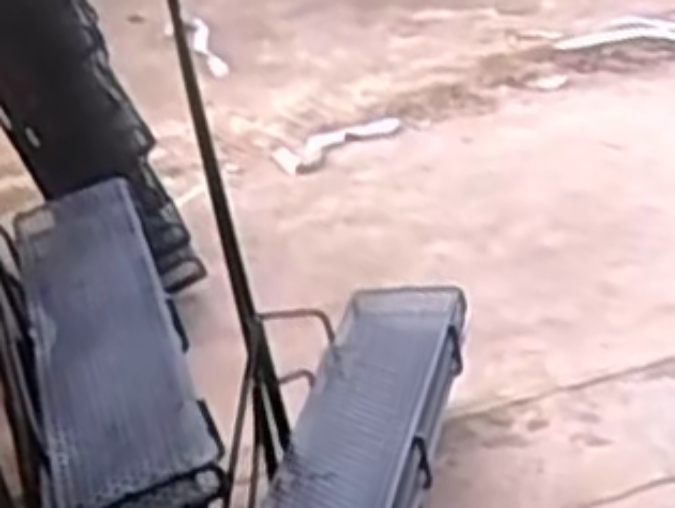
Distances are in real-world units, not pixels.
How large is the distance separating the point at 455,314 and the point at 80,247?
47.8cm

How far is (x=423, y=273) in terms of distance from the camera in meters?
2.357

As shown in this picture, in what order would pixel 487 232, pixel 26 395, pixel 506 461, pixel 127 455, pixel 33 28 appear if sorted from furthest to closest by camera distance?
pixel 487 232
pixel 33 28
pixel 506 461
pixel 26 395
pixel 127 455

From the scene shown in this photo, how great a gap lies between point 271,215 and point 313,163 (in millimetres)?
240

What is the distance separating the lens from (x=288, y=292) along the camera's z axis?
7.857 feet

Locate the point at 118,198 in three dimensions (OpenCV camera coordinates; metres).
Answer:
(-0.285, -0.073, 1.785)

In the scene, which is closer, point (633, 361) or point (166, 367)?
point (166, 367)

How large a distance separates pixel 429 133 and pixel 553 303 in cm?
83.0

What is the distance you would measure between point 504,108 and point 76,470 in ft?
6.036

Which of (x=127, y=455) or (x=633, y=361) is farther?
(x=633, y=361)

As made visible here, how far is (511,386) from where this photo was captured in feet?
6.078

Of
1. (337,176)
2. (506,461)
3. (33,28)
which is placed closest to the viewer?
(506,461)

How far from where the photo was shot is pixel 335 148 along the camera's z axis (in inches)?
113.19

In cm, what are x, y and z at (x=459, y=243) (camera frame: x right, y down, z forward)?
(21.9, -1.9, 239.6)

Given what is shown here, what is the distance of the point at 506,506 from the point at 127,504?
0.544m

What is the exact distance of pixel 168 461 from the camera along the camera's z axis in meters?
1.255

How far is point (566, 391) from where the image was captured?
1.815 m

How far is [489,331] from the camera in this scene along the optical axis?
6.625 feet

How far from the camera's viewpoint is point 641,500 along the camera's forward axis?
158.8 cm

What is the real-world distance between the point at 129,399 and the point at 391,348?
477 mm

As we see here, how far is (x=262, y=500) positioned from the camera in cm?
158.2

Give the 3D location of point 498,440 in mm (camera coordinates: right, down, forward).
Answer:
(208, 241, 1726)

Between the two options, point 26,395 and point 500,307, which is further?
point 500,307
